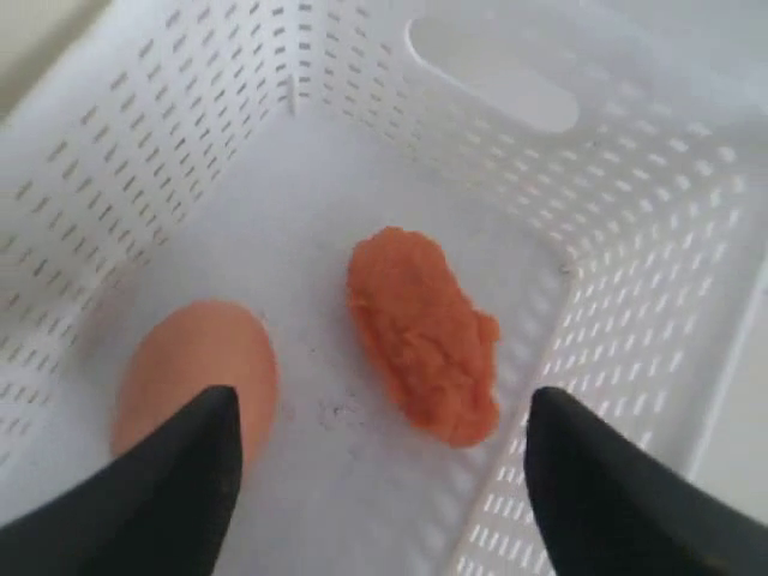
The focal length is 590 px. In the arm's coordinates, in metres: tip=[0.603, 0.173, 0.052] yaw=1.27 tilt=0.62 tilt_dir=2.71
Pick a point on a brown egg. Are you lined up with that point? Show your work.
Brown egg: pixel (211, 342)
Where the gripper would land if lowered straight down: (361, 426)
Error right in the picture ≈ -0.044 m
Error up in the picture ≈ 0.022 m
Picture right, in the arm's axes = (cos(yaw), sin(yaw)) = (cos(1.27), sin(1.27)) = (0.296, 0.955)
Picture up, in the arm's axes = (-sin(yaw), cos(yaw)) = (-0.955, 0.296)
Move = error right · picture right + error up · picture up = -0.044 · (0.296, 0.955) + 0.022 · (-0.955, 0.296) = (-0.034, -0.036) m
Target = tip + move = (0.603, 0.173) + (-0.034, -0.036) = (0.569, 0.137) m
Distance to move = √((-0.034)² + (-0.036)²) = 0.050 m
Lined up (within 0.02 m)? 0.050 ≥ 0.02, so no
